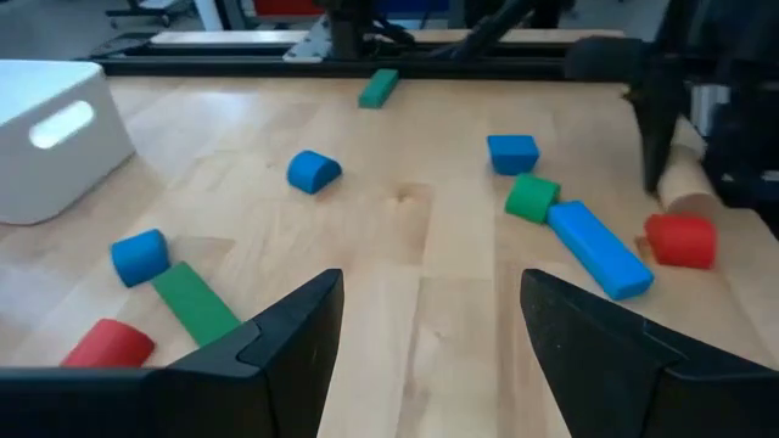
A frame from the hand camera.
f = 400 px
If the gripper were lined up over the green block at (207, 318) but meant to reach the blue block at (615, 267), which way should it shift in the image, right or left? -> Right
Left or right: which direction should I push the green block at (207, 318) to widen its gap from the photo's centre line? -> Left
